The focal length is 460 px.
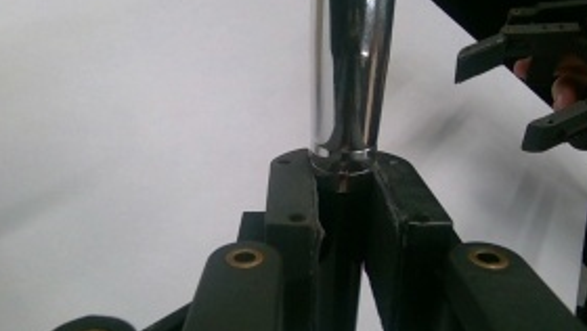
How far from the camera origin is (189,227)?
20.7 centimetres

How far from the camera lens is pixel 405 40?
17.15 inches

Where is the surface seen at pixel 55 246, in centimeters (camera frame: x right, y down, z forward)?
(-9.2, 3.1, 17.3)

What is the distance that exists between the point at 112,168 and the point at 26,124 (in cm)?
4.0

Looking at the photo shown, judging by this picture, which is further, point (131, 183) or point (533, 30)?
point (533, 30)

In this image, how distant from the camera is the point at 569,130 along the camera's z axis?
0.267 meters

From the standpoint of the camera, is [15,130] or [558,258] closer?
[15,130]

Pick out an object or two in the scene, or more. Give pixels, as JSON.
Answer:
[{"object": "shiny metal shaft", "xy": [355, 36]}]

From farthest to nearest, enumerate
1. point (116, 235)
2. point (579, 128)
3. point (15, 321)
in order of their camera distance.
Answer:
point (579, 128), point (116, 235), point (15, 321)

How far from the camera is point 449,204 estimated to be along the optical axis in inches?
12.51

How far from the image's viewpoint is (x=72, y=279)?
0.553 feet

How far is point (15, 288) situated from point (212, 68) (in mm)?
168

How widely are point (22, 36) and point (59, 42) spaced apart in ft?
0.055

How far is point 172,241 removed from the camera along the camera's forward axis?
0.199 meters

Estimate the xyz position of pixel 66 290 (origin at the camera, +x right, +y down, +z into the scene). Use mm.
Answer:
(-84, 46, 165)

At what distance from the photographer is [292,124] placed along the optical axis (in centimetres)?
28.6

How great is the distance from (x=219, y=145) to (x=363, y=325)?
0.119 metres

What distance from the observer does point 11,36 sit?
0.221 meters
